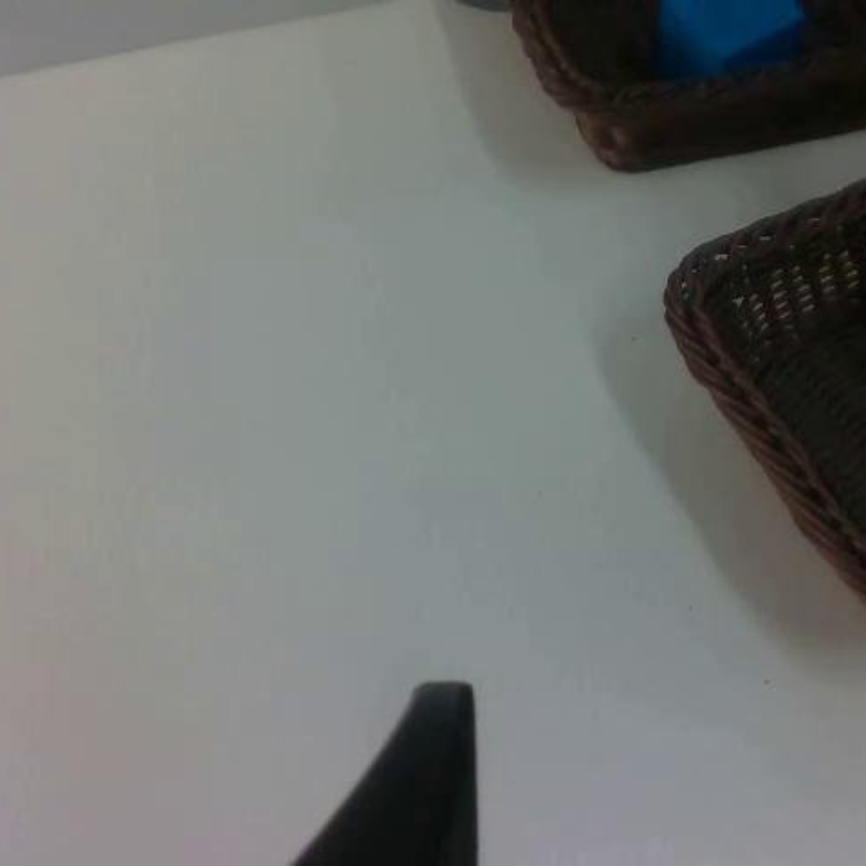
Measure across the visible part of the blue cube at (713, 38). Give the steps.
Real size ≈ 6.7 cm
Edges: (659, 38), (801, 38)
Size in the image = 801 − 659 = 142 px
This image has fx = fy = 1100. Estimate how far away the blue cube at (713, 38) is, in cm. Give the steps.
Distance = focal length × real size / size in the image = 1100 × 6.7 / 142 = 51.9 cm
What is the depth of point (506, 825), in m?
0.40
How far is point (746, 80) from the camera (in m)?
0.50
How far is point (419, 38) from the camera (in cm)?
61.9
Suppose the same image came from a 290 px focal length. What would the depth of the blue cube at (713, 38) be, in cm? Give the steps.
Distance = focal length × real size / size in the image = 290 × 6.7 / 142 = 13.7 cm
